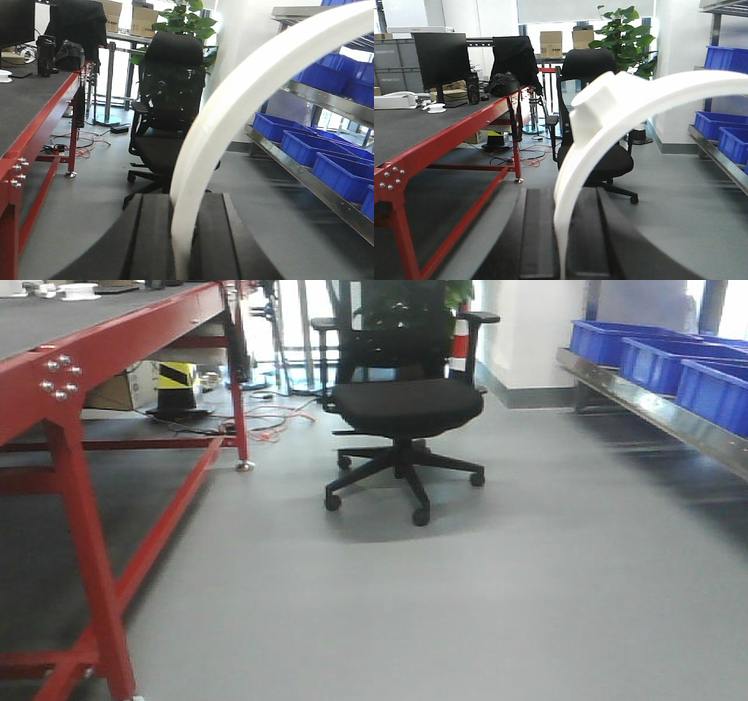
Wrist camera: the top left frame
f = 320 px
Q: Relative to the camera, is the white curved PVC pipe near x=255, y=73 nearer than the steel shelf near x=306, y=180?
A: Yes
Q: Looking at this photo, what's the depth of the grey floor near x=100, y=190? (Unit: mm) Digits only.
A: 2167
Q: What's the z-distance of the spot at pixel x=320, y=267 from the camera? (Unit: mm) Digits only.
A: 1839
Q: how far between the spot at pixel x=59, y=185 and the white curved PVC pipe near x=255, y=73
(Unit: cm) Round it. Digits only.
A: 224
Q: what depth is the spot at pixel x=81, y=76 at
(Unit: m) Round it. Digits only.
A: 1.99
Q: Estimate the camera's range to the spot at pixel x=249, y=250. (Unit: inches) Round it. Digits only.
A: 3
